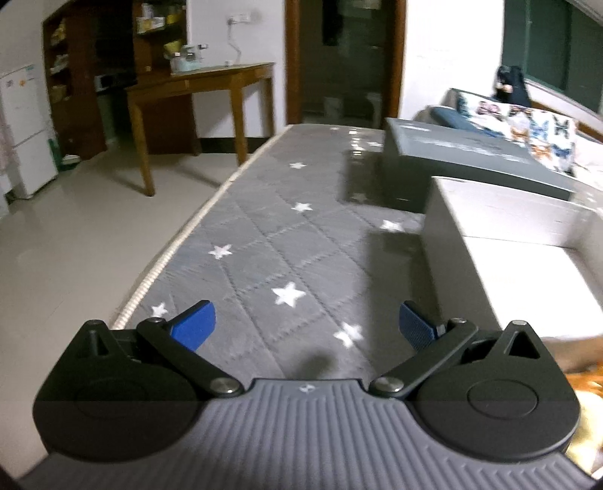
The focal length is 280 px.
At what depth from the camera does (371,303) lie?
22.2cm

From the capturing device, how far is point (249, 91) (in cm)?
199.0

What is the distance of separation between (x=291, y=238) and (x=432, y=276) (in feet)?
0.479

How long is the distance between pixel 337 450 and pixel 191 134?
2.611m

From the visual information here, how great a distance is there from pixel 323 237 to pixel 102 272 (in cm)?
138.8

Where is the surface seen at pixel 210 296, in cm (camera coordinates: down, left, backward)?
(5.2, 8.3, -22.6)

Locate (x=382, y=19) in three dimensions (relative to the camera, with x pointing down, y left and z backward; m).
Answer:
(-2.542, -0.886, -2.514)

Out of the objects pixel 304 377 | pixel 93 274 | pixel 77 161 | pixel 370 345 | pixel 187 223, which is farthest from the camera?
pixel 77 161

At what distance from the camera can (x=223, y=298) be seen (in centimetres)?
22.5

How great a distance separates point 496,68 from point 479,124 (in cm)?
60.1

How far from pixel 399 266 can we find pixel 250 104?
217.5cm

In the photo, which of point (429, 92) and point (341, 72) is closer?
point (429, 92)

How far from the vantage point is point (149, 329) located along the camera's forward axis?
81mm

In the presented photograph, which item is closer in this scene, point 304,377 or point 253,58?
point 304,377

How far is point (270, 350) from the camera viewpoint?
187 millimetres

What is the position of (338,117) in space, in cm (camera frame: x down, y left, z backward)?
(-144.7, -37.7, -325.8)

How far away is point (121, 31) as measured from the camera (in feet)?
7.279

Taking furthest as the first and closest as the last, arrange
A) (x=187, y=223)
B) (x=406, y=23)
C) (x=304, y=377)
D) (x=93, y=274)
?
(x=406, y=23) → (x=93, y=274) → (x=187, y=223) → (x=304, y=377)

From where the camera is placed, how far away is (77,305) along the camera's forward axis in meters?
0.970

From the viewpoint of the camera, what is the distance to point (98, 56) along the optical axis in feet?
7.360

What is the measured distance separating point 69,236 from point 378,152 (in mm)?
1947

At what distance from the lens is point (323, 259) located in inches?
10.47

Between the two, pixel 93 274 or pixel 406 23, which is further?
pixel 406 23
